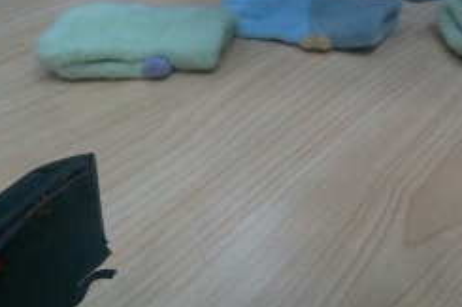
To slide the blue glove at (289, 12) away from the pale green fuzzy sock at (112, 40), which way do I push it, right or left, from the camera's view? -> right
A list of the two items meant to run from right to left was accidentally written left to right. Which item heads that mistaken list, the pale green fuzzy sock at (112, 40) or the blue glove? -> the pale green fuzzy sock
